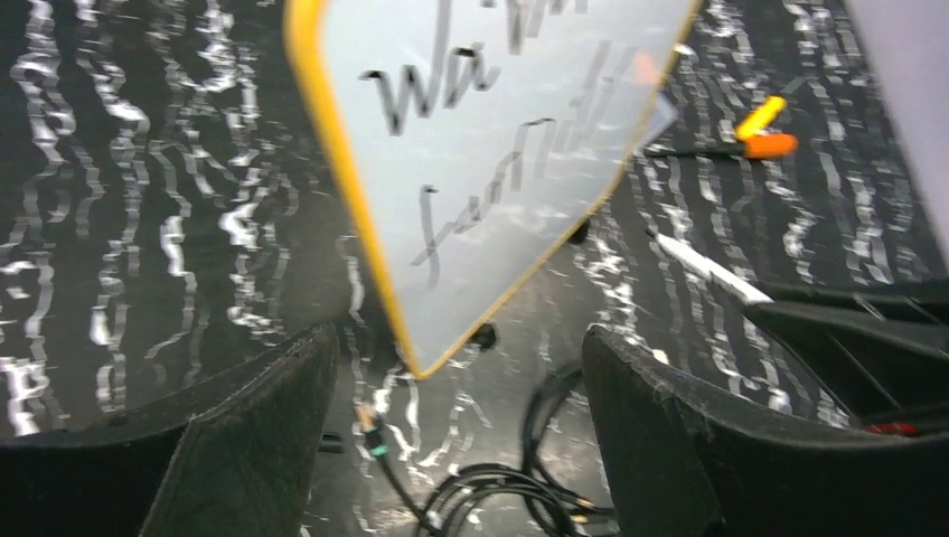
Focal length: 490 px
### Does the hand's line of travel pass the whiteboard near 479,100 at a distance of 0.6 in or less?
no

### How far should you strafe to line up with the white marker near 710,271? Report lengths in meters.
0.135 m to the right, roughly.

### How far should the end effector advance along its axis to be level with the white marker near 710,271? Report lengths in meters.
Looks like 0.086 m.

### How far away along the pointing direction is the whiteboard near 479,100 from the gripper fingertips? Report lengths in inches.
Roughly 3.6 in ahead of the tips.

